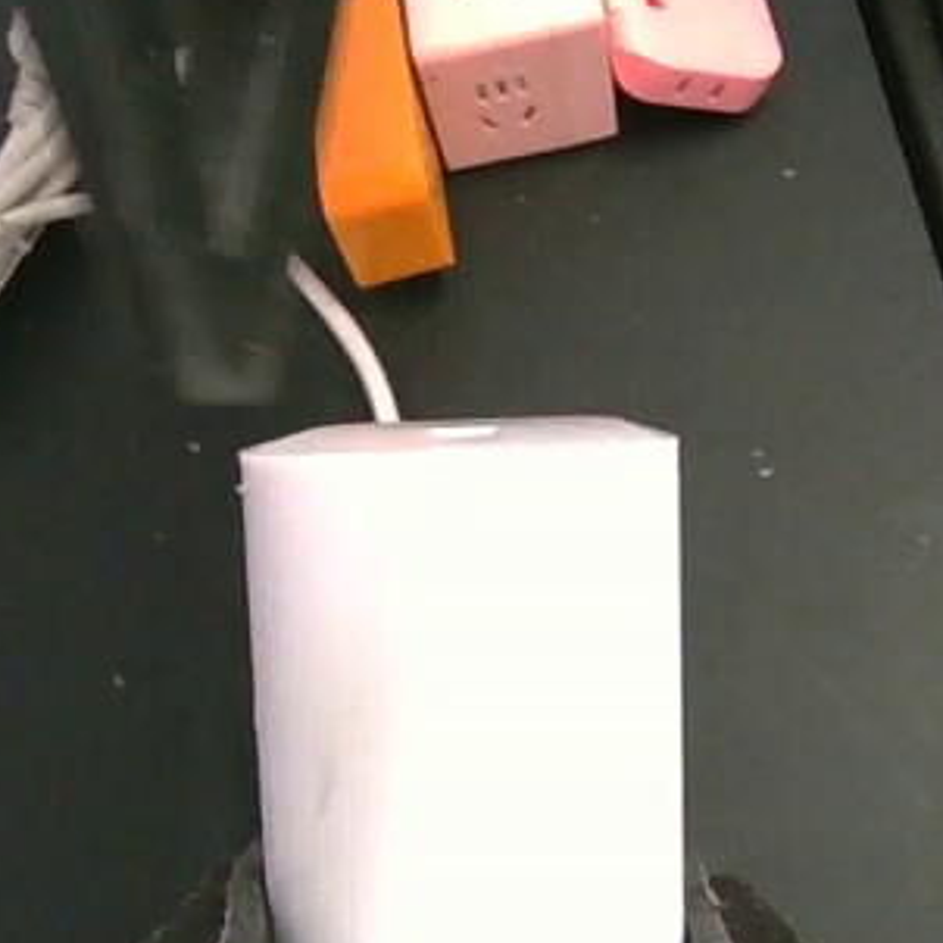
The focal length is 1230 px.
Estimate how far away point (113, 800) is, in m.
0.356
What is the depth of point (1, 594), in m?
0.389
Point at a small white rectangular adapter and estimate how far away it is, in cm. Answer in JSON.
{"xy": [463, 582], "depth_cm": 8.0}
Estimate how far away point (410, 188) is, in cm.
35.4
